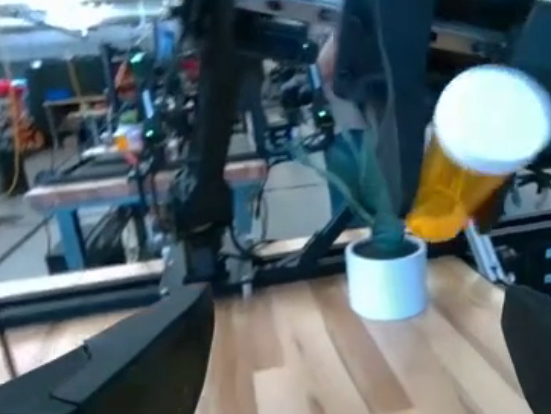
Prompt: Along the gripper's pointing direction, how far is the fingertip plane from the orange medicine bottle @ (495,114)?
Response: ~4.6 cm.

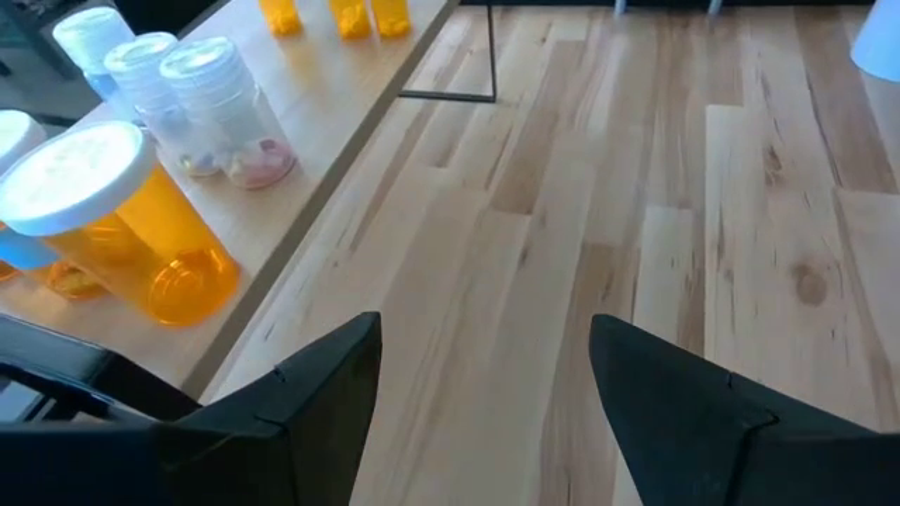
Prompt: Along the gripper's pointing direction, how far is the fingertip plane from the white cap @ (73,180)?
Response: ~3.4 cm.

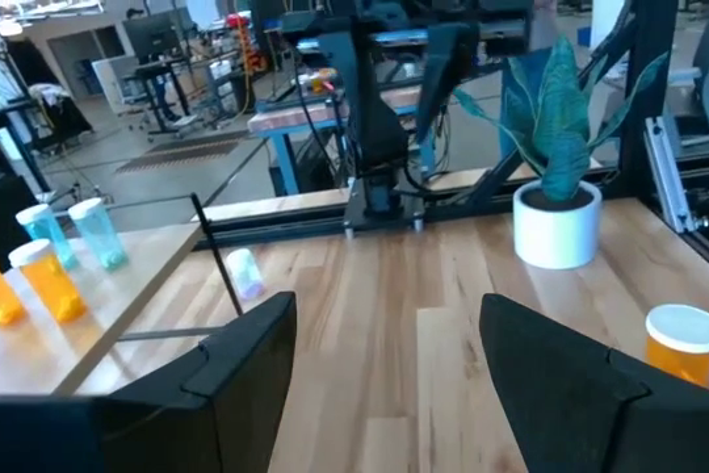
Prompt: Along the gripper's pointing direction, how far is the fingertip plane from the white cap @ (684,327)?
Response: ~17.2 cm.

